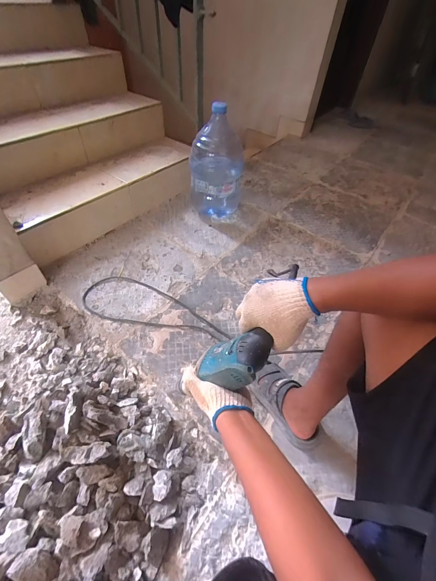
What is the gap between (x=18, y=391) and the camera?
788mm

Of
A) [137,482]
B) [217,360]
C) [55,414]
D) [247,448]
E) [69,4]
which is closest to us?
[247,448]

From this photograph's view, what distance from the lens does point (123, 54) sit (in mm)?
1363

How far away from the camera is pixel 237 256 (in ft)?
3.896

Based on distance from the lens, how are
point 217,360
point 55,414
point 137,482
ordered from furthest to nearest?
point 55,414 > point 137,482 > point 217,360

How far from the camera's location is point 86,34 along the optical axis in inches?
53.96

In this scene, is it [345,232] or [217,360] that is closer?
[217,360]

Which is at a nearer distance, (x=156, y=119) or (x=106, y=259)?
(x=106, y=259)

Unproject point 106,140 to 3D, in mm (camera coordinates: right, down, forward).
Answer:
(-519, -699, 1258)

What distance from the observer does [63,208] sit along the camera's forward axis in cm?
104.4

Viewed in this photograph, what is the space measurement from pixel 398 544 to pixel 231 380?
0.268 m

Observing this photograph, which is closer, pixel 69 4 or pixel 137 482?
pixel 137 482

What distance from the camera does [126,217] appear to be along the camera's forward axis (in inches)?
49.46

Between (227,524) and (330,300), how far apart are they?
0.571 meters

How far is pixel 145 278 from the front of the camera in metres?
1.068

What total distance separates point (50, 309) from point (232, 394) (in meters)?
0.799

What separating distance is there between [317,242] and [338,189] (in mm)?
611

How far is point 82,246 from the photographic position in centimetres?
115.1

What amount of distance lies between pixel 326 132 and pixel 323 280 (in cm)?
251.4

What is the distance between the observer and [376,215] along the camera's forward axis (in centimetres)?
151.9

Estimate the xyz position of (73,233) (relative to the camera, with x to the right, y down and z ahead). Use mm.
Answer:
(-591, -234, 1102)

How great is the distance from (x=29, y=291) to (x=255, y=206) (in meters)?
1.118

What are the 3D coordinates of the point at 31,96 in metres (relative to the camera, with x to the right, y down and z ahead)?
(-0.872, -0.906, 1.260)
